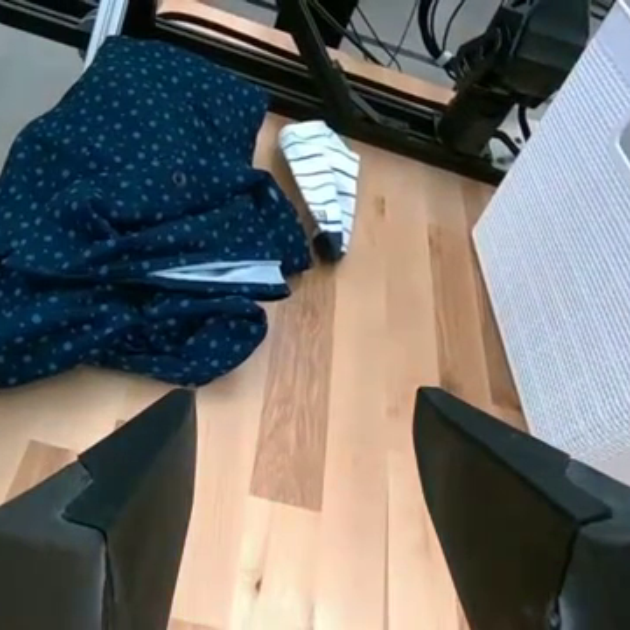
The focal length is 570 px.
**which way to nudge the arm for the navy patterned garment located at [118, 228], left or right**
Should be left.

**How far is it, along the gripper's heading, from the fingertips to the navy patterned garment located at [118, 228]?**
That'd be 26.4 cm.

